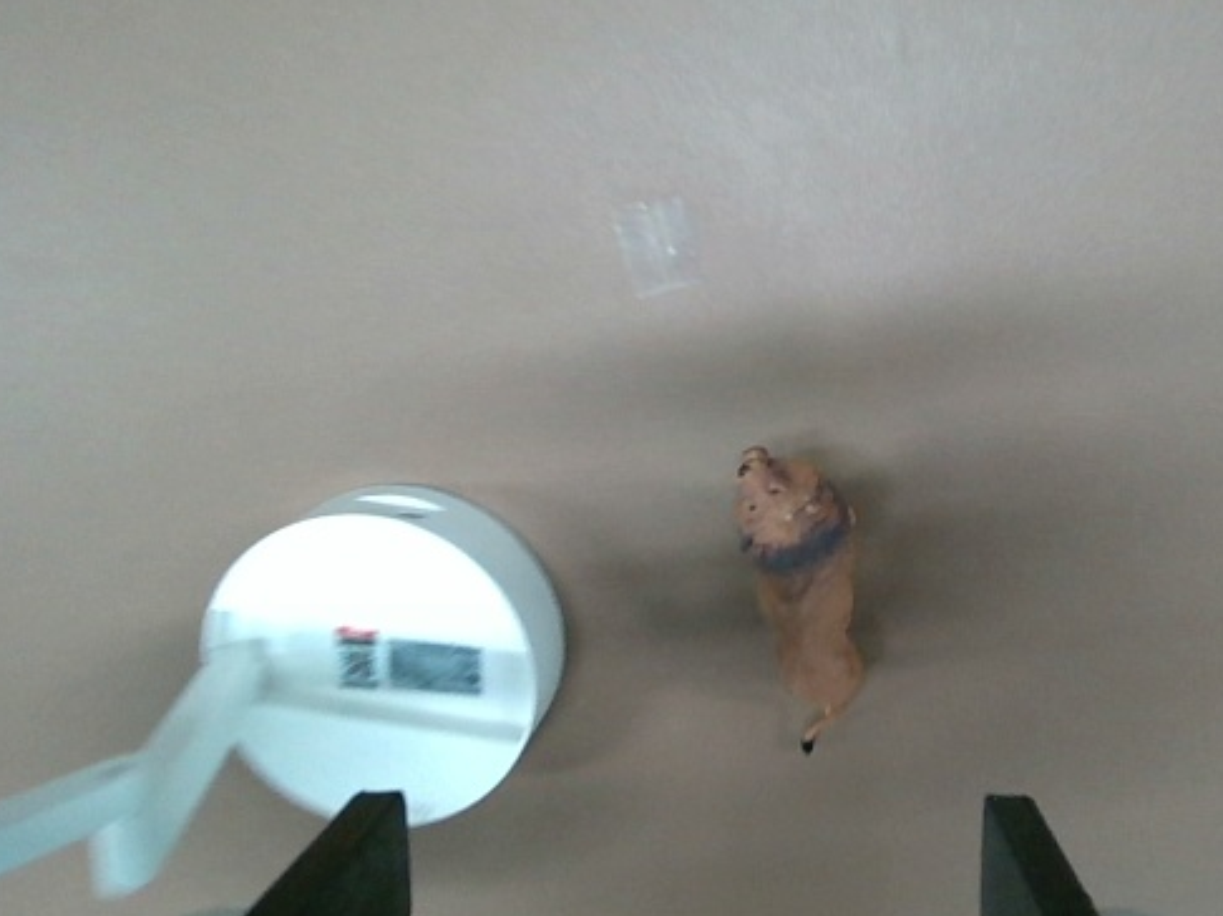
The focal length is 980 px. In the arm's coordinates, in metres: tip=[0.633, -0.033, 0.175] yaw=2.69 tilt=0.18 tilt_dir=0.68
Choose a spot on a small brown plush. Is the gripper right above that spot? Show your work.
Small brown plush: pixel (793, 519)
Where the gripper would land: (756, 561)
Gap right in the picture ≈ 0.011 m
Gap up in the picture ≈ 0.014 m
Picture right, in the arm's axes = (cos(yaw), sin(yaw)) = (cos(2.69), sin(2.69)) = (-0.900, 0.436)
Picture up, in the arm's axes = (-sin(yaw), cos(yaw)) = (-0.436, -0.900)
Move = gap right × picture right + gap up × picture up = 0.011 × (-0.900, 0.436) + 0.014 × (-0.436, -0.900) = (-0.016, -0.008) m
Goal = tip + move = (0.633, -0.033) + (-0.016, -0.008) = (0.617, -0.041) m
Distance to move = √((-0.016)² + (-0.008)²) = 0.018 m
Lined up (within 0.02 m)? 0.018 < 0.02, so yes
